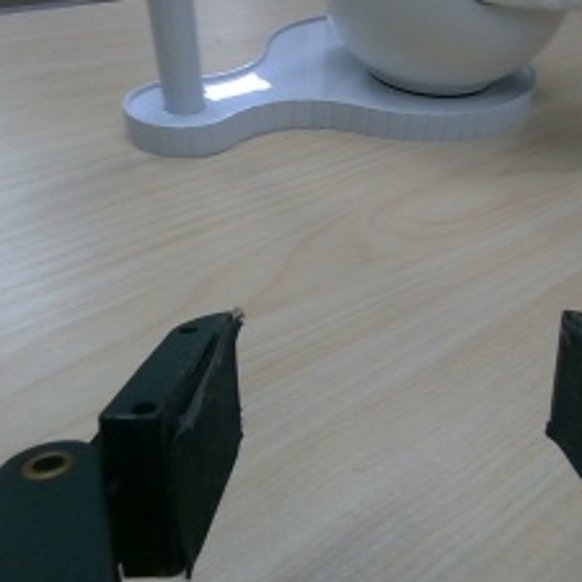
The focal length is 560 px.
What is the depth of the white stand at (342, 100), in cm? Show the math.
Physical size ≈ 18.9 cm
Edges: (162, 76), (516, 124)
Size in the image = √((516 − 162)² + (124 − 76)²) = 357 px
Distance from the camera = focal length × physical size ÷ size in the image = 560 × 18.9 ÷ 357 = 29.6 cm
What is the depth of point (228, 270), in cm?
21.1
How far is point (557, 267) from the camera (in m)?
0.23
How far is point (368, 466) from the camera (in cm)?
15.7
